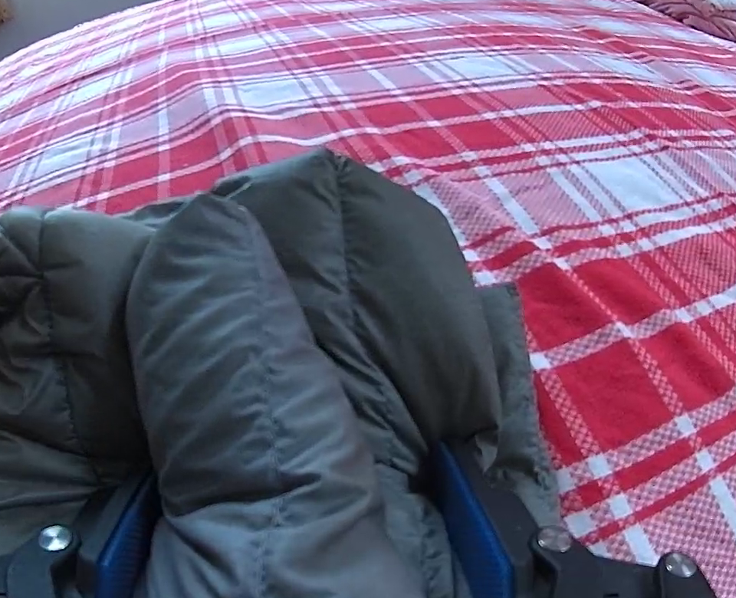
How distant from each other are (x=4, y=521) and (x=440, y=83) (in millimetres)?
334

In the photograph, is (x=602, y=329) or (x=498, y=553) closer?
(x=498, y=553)

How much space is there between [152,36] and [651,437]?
686mm

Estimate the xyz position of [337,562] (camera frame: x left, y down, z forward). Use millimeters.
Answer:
(4, 44, 70)

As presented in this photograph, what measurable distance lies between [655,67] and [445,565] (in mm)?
481

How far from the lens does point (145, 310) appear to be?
0.09 m

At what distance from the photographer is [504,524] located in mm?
78

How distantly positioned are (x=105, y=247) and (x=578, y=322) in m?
0.15

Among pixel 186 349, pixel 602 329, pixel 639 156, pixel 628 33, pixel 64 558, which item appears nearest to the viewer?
pixel 64 558

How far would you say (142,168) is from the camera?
253 millimetres

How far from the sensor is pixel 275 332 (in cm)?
8.8

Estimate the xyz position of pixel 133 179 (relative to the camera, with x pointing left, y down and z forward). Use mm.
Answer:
(135, -72, 244)

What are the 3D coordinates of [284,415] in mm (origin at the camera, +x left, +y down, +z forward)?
(15, 21, 82)

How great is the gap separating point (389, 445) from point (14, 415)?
8.9 centimetres

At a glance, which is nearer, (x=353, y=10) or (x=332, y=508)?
(x=332, y=508)

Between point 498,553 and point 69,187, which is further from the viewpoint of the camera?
point 69,187

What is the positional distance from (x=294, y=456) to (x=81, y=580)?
4.4 centimetres

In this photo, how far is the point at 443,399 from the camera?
0.10 metres

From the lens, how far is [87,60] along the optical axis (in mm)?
509

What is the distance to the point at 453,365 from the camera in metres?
0.10

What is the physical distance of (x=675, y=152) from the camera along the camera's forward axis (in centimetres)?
23.6

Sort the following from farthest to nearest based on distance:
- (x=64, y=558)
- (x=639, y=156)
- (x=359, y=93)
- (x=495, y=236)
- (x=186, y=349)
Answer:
1. (x=359, y=93)
2. (x=639, y=156)
3. (x=495, y=236)
4. (x=186, y=349)
5. (x=64, y=558)

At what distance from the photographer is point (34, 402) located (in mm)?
88
